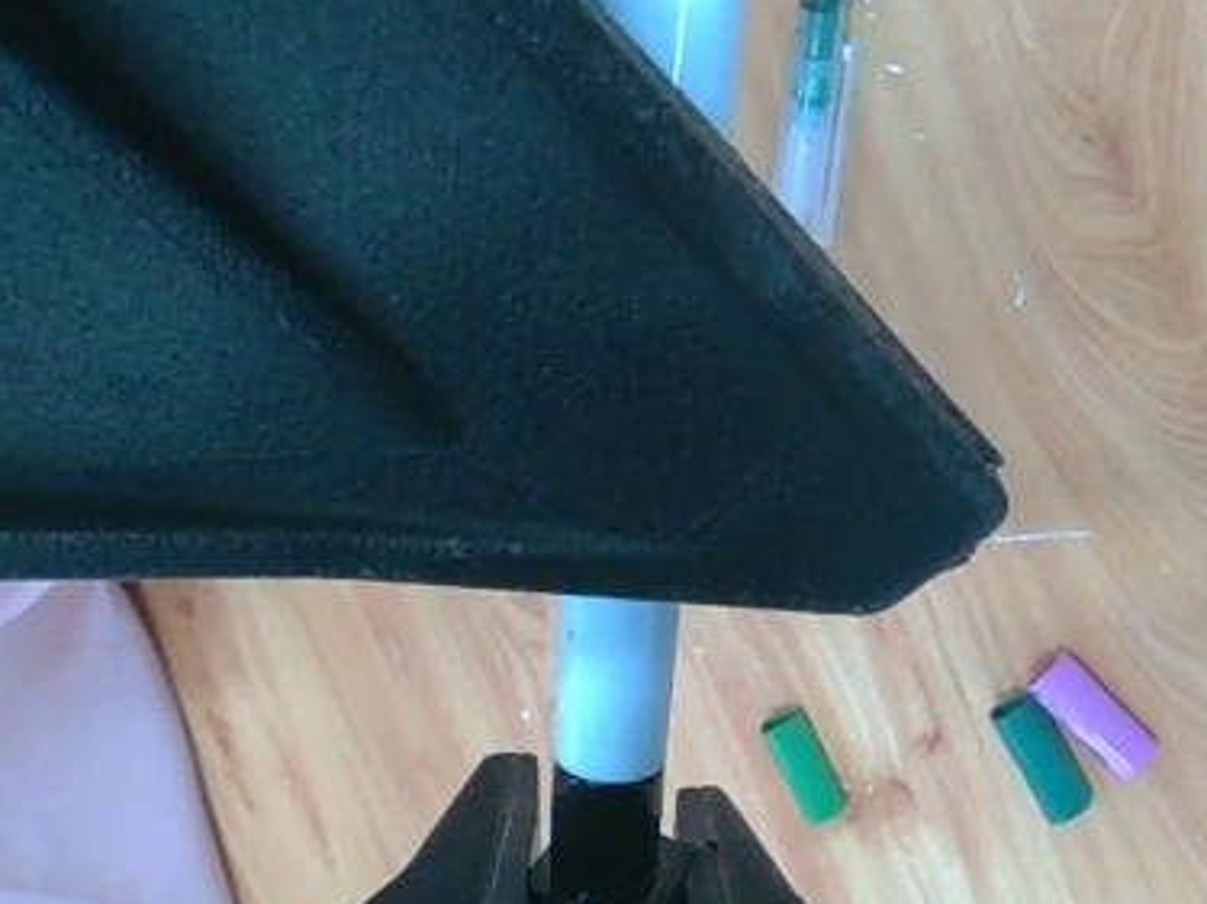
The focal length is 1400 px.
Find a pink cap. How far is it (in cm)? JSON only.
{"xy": [1086, 709], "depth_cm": 31.5}
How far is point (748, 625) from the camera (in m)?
0.37
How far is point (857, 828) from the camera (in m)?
0.38
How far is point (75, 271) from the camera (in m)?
0.08
